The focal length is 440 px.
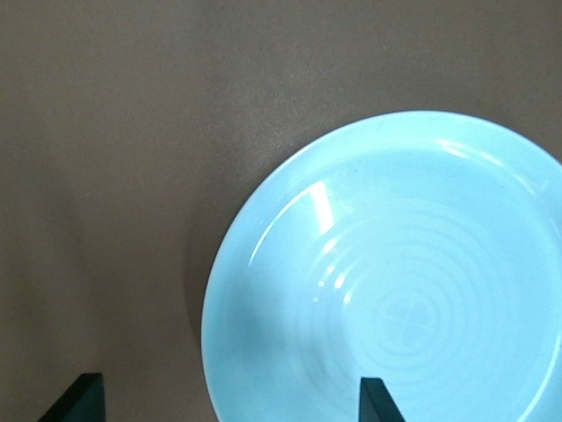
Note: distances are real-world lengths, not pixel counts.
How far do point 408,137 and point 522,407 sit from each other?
14.0 centimetres

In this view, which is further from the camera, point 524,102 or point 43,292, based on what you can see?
point 524,102

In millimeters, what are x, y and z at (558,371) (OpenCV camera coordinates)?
(131, 76, 206)

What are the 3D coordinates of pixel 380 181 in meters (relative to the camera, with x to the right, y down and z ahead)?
(0.044, -0.013, 0.196)

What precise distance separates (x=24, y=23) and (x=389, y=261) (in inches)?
7.39

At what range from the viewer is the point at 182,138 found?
0.19 m

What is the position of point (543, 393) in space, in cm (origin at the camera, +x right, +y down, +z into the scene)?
(12.5, 8.7, 20.6)

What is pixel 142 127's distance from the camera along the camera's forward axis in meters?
0.19

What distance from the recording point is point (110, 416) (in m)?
0.19

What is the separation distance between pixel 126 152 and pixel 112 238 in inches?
1.48

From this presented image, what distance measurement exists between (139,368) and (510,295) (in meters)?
0.17

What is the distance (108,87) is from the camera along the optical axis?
7.27 inches

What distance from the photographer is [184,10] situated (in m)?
0.19

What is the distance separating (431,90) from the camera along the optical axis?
202mm

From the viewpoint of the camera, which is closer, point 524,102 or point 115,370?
point 115,370

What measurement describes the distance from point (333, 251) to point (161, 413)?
0.11 metres

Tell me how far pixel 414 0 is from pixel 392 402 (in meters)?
0.17

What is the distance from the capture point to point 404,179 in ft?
0.65

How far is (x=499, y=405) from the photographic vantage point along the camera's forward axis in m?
0.20

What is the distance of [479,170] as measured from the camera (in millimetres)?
201
